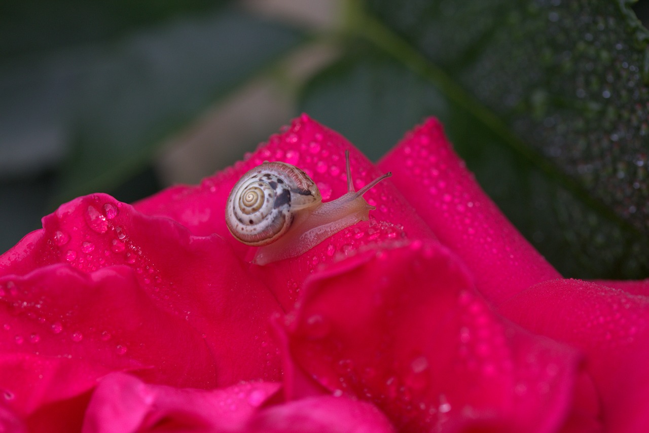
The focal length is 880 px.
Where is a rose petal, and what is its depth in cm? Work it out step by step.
Pixel: (329, 182)
Edge pixels: (138, 206), (407, 203)
Size in pixels = sqrt((407 - 138)^2 + (206 - 203)^2) = 269 px
Physical size: about 3.0 cm
Depth = focal length * physical size / size in pixels = 880 * 3.0 / 269 = 9.8 cm
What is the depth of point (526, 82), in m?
0.112
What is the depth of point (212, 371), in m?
0.089
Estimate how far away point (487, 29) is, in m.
0.116
